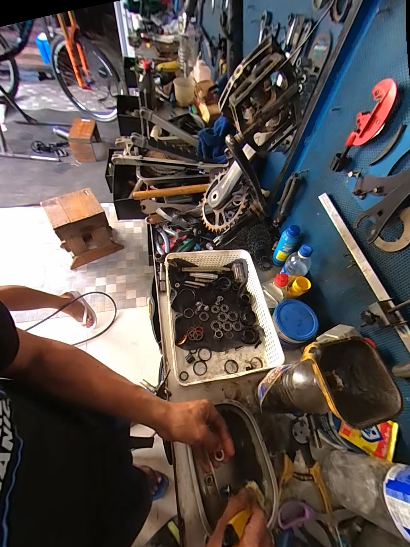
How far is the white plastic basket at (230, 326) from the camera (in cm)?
59.7
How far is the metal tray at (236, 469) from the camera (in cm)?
46.1
